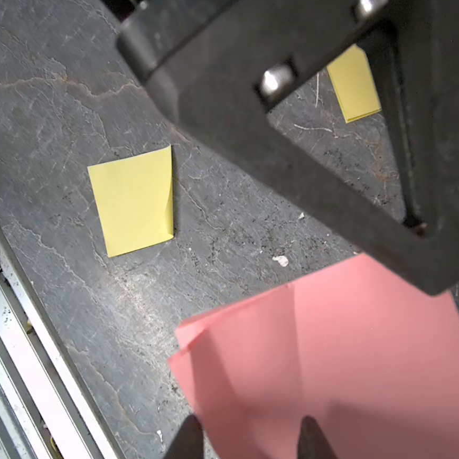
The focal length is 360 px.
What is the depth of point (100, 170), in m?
0.308
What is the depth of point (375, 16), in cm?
6.6
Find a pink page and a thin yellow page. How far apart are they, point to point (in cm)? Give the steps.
Pink page: at (352, 350), depth ≈ 9.6 cm
Thin yellow page: at (133, 181), depth ≈ 30.8 cm
Gap in the image plane ≈ 14.8 cm
Depth gap = 30.8 - 9.6 = 21.2 cm
Distance = √(gap in the image plane² + depth gap²) = √(14.8² + 21.2²) = 25.9 cm
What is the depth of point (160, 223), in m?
0.303
